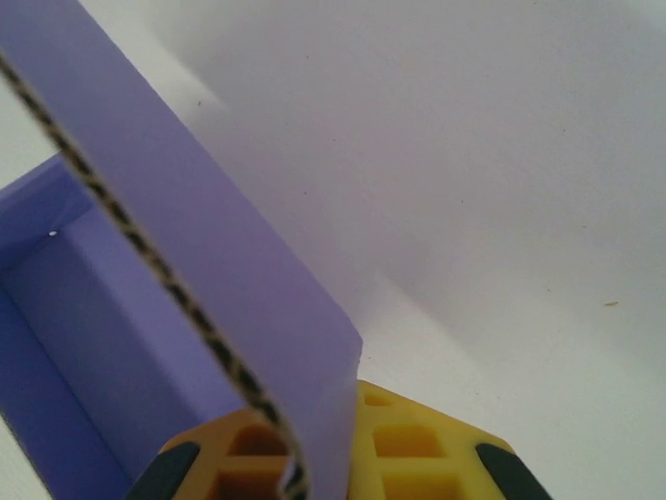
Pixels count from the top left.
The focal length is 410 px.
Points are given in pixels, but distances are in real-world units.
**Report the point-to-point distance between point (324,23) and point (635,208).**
Somewhere around 17.9 centimetres.

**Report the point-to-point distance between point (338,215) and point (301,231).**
Somewhere around 2.1 centimetres.

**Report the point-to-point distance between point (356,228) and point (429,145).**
Somewhere around 5.5 centimetres.

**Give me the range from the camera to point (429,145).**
About 20.3 centimetres from the camera.

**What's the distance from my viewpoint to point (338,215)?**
About 20.9 centimetres from the camera.

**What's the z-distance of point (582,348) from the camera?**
About 18.7 centimetres.

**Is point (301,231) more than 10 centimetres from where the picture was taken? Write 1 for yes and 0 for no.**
1

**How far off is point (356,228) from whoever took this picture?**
That's 20.7 centimetres.

